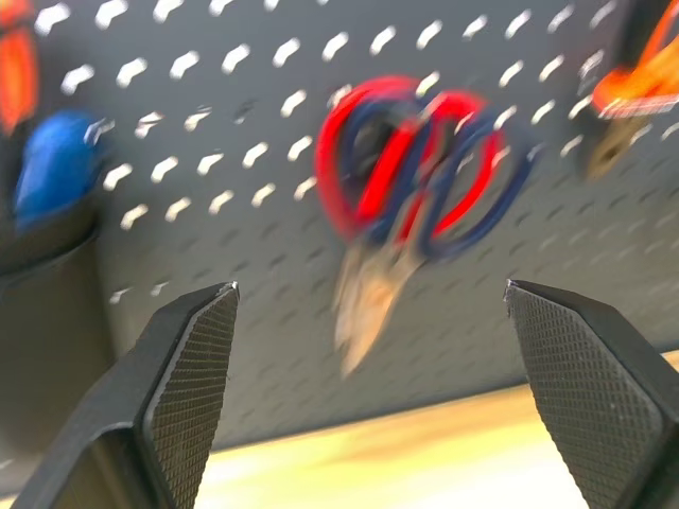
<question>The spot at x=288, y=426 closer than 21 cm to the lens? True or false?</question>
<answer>False</answer>
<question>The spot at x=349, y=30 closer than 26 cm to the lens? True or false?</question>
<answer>True</answer>
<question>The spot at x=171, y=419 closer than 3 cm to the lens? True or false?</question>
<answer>False</answer>
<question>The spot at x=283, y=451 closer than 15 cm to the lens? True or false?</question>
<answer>False</answer>
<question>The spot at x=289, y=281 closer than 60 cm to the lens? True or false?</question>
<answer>True</answer>
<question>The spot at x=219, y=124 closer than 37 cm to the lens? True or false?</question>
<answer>True</answer>
